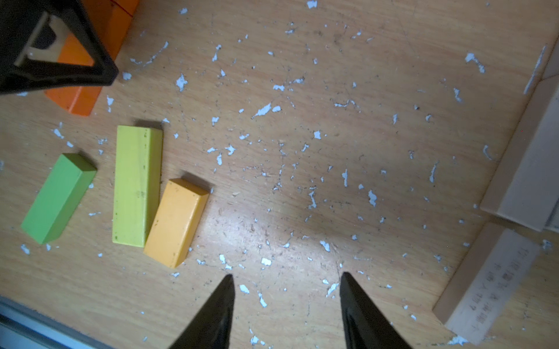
The yellow-green block at (137, 185) has a depth from the camera of 15.4 centimetres.
Given pixel (56, 120) and pixel (458, 272), the farther one from the lens is pixel (56, 120).
Between pixel (316, 237) and pixel (371, 265), the distance is 4.6 centimetres.
Looking at pixel (299, 12) and pixel (351, 289), the one further back is pixel (299, 12).
A string stretched from pixel (299, 12) to the green block at (59, 197) would measure 24.2 centimetres.
The z-distance from the camera to the green block at (59, 197) is 16.5 centimetres.
The picture puts the yellow-orange block at (177, 222) at a depth of 15.1 centimetres.
The z-distance from the camera to pixel (371, 265) is 15.0 centimetres.
